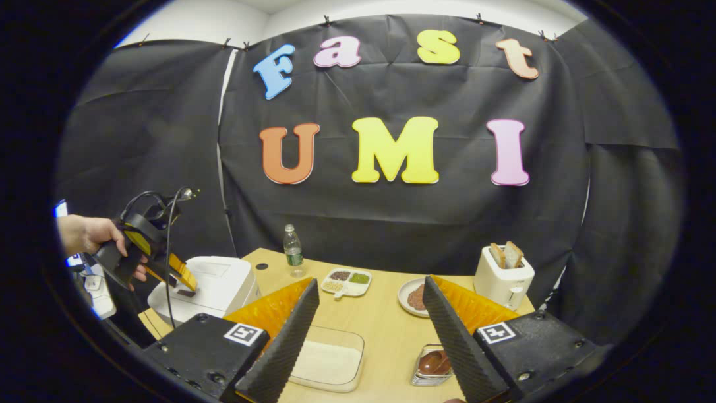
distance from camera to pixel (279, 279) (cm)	70.8
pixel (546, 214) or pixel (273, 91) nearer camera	pixel (546, 214)
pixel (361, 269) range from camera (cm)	77.6
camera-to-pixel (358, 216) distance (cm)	89.4
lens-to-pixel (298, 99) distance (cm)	86.7
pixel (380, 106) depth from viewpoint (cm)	81.9
